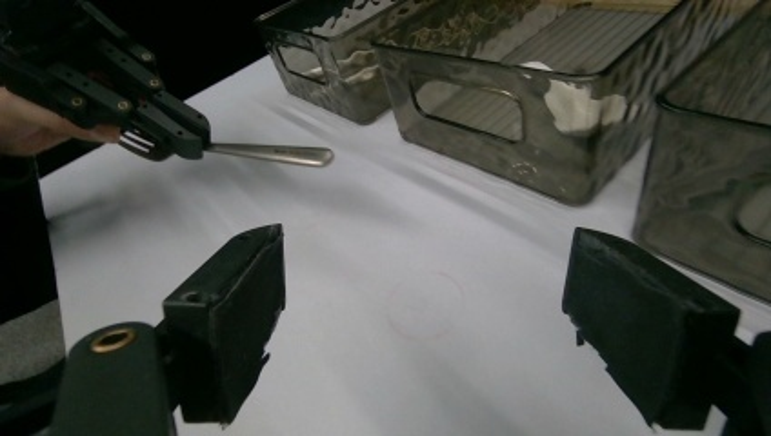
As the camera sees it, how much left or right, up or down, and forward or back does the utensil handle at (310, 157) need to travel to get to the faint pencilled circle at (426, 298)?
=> right by 6.2 centimetres, down by 7.4 centimetres and back by 1.6 centimetres
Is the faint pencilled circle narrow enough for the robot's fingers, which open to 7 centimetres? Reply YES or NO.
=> YES
